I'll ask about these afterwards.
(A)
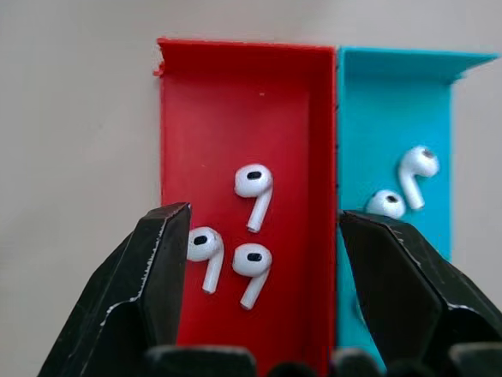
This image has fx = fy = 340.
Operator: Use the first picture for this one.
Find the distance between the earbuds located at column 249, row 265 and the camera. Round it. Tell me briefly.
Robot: Maybe 14cm.
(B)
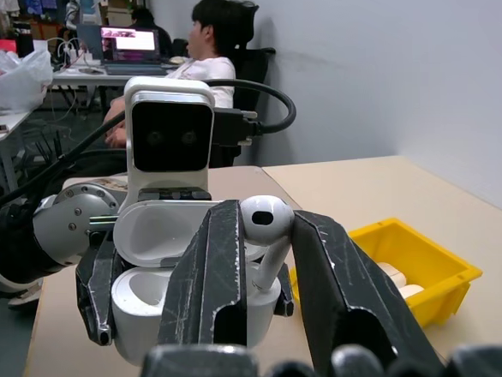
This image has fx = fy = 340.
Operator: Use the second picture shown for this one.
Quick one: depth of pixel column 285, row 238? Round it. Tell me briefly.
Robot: Around 10cm.
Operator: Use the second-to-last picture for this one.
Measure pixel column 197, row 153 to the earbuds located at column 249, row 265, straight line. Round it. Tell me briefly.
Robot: Straight line: 5cm.
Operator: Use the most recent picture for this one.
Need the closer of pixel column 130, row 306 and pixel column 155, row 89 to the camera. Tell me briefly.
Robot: Pixel column 130, row 306 is in front.
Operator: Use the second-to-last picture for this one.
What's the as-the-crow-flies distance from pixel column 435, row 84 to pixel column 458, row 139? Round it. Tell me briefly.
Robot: Roughly 3cm in a straight line.
